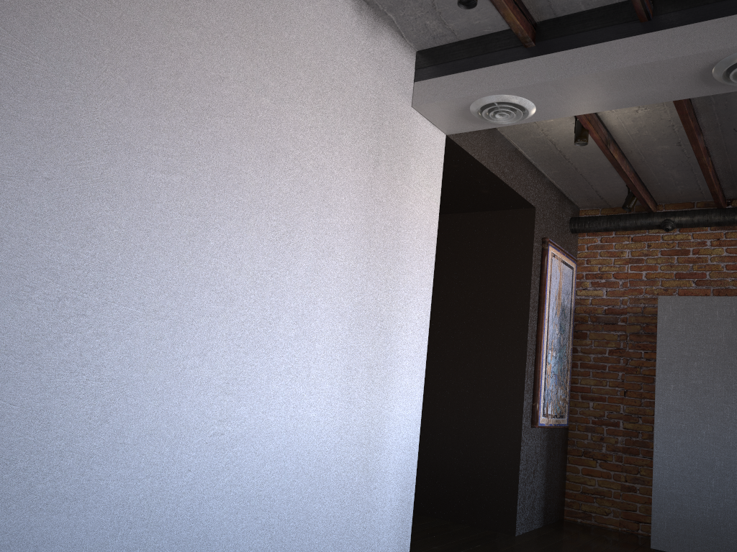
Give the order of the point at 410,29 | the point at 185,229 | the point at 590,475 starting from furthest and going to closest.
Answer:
the point at 590,475
the point at 410,29
the point at 185,229

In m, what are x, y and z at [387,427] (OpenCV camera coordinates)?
(0.09, 0.73, 3.15)

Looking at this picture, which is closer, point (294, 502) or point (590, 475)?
point (294, 502)

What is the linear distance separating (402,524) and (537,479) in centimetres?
199

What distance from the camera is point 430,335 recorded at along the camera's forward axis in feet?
17.1

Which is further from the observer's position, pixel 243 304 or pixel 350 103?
pixel 350 103

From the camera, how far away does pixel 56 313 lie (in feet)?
5.79

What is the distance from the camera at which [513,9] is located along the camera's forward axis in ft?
9.17

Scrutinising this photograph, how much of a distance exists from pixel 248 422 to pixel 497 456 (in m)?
2.82

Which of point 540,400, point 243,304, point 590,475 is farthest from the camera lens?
point 590,475

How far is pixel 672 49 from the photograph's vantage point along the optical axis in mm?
2657

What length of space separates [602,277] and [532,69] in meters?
3.07

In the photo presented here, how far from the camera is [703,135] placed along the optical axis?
13.3 feet

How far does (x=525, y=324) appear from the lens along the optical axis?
4.77 metres

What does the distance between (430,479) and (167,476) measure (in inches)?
128

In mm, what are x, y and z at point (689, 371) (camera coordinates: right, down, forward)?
(2248, 638, 4464)

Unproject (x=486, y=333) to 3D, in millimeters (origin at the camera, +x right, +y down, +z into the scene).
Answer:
(915, 410, 4930)

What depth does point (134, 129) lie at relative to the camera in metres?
1.97

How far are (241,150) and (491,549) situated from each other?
3.05 meters

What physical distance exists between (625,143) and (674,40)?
67.4 inches

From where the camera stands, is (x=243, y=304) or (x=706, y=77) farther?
(x=706, y=77)

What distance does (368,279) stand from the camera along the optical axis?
302 centimetres

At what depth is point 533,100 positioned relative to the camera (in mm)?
3155
